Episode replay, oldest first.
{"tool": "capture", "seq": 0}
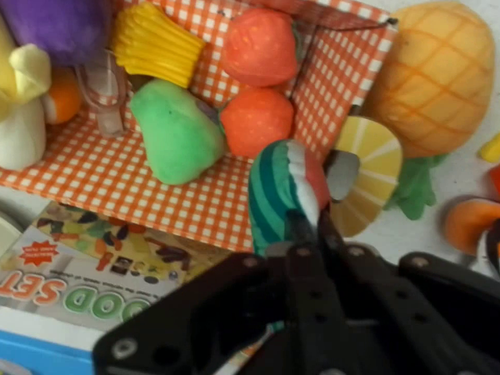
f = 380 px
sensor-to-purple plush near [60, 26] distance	21.6 cm
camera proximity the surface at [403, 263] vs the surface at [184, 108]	the surface at [403, 263]
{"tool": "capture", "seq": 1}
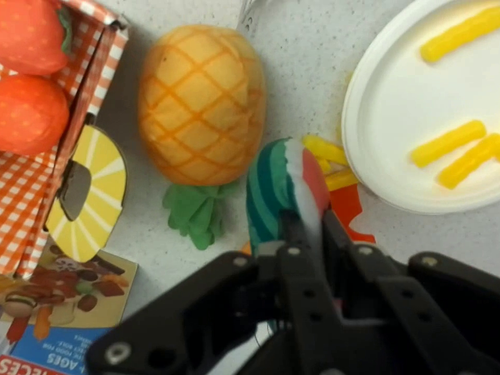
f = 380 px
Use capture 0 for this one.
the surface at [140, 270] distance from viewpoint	30.7 cm
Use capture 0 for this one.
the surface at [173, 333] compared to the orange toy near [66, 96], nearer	the surface at [173, 333]
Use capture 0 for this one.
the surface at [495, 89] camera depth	30.1 cm
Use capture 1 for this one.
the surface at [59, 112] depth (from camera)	23.6 cm
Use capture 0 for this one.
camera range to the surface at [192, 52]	27.3 cm
